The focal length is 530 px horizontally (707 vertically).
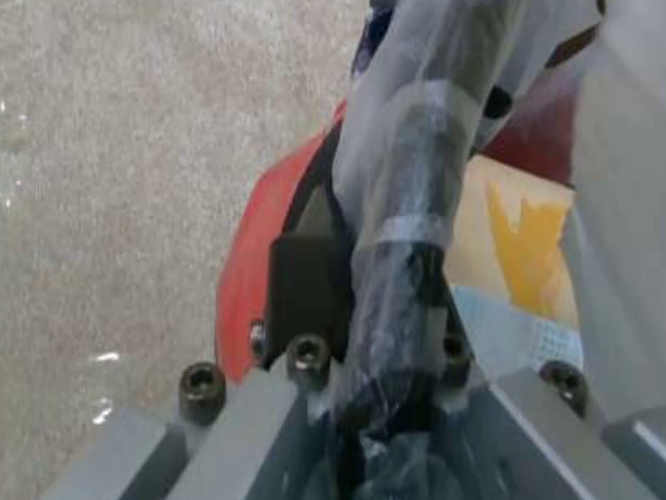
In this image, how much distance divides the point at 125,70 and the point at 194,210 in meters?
0.122

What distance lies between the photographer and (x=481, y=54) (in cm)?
11.2

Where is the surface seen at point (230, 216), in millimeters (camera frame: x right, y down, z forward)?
(-96, -24, 490)

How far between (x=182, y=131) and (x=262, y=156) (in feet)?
0.266

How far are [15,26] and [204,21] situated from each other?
18.3 cm

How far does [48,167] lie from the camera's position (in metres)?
0.420

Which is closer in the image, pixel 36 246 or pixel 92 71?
pixel 36 246

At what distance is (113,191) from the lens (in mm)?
442

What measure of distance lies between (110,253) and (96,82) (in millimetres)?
127

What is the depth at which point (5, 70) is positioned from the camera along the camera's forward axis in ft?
1.396

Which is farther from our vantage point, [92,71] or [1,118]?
[92,71]

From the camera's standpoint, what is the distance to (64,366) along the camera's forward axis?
383mm

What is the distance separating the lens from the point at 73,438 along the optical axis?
1.221 feet

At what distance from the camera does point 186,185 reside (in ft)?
1.569

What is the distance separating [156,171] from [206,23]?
0.511 ft

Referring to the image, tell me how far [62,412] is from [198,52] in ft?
0.965

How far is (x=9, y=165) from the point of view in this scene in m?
0.404

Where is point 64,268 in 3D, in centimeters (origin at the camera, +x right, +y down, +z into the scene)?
(-21.1, 1.1, 40.3)

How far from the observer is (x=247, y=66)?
1.845 feet

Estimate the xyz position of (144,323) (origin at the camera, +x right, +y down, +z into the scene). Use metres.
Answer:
(-0.153, 0.044, 0.421)
